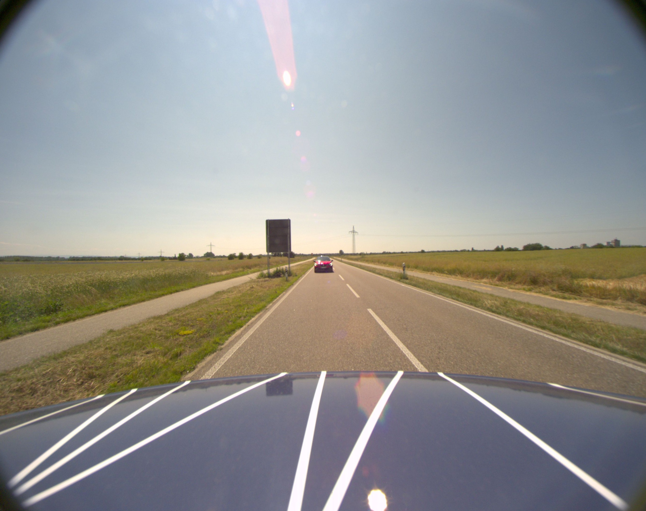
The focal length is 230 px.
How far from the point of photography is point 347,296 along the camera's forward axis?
948cm

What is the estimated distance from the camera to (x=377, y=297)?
9.14 meters

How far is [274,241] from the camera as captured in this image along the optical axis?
2072cm

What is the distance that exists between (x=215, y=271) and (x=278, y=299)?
1626 cm

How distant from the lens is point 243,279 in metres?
21.0

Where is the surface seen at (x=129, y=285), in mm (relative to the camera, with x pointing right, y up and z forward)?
(-10535, -1482, 12287)

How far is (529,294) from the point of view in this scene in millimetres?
11077

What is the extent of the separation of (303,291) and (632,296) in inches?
507

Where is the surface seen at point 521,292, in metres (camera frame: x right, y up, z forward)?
(10.06, -1.77, 11.60)

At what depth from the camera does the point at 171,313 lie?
8185 mm

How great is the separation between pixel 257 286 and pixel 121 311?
5989mm

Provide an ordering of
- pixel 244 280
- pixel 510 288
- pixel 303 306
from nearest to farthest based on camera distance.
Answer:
1. pixel 303 306
2. pixel 510 288
3. pixel 244 280

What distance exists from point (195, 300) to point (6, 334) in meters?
5.31

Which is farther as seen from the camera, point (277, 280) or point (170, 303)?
point (277, 280)

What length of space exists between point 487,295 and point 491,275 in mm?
6239

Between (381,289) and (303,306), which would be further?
(381,289)

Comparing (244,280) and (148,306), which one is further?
(244,280)

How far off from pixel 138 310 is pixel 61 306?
257 cm

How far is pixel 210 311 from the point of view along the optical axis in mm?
7560

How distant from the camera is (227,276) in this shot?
69.7 feet

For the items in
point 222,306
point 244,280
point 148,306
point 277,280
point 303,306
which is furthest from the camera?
point 244,280

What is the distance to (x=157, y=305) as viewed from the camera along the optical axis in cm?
1018

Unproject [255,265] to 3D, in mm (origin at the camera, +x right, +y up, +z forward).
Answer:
(-10888, -1115, 35647)
